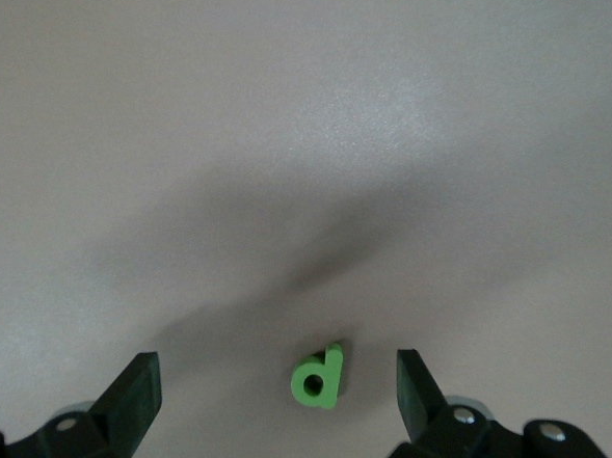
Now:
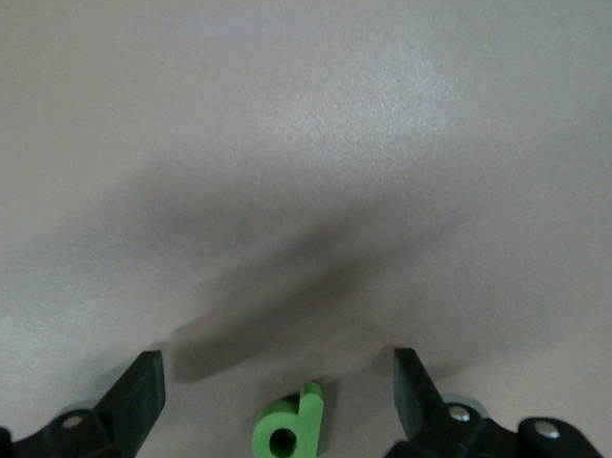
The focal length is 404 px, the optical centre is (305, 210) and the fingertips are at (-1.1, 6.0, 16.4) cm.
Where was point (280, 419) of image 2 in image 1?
[311, 367]
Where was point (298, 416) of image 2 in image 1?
[324, 366]
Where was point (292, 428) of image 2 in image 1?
[320, 374]
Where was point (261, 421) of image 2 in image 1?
[297, 368]
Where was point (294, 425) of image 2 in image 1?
[322, 372]
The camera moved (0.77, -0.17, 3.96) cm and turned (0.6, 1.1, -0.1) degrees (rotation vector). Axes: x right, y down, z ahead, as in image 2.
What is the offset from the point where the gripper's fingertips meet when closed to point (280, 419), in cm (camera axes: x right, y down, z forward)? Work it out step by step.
Match in image 1: (311, 367)
Lens distortion: small
Without the rotation = (311, 367) rotated by (-0.6, -1.1, 0.1) degrees = (303, 372)
Parallax in y = 372 - 419 = -47 px
Pixels from centre = 372 - 210 = 162 px
Depth = (focal length · move down - pixels from centre · move ahead) / parallax = (404 · (-0.17) - 162 · 3.96) / (-47) = (-68.68 - 641.52) / (-47) = -710.2 / (-47) = 15.1 cm
Right of the camera = (x - centre x) · depth / focal length = (280 - 305) · 15.1 / 404 = -0.9 cm
Down from the camera = (y - centre y) · depth / focal length = (419 - 210) · 15.1 / 404 = 7.8 cm
Offset = (right, down, depth) - fingertips = (-0.9, 7.8, 15.1) - (-1.1, 6.0, 16.4) = (0.2, 1.8, -1.3) cm
If I closed now, would that point be between the fingertips? maybe
